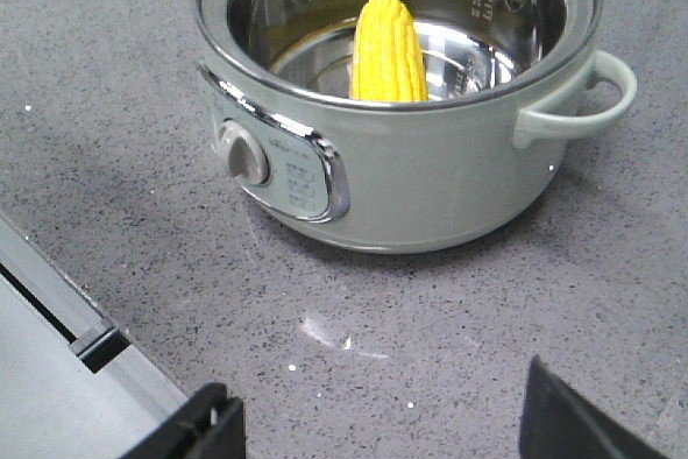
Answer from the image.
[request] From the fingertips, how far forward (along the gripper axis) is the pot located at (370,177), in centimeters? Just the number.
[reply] 20.4
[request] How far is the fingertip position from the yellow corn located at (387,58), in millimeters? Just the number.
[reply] 297
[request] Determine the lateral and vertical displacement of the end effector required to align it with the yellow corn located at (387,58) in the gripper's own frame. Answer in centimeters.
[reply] right by 0.6, up by 6.4
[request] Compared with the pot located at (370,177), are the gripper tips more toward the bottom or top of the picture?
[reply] bottom
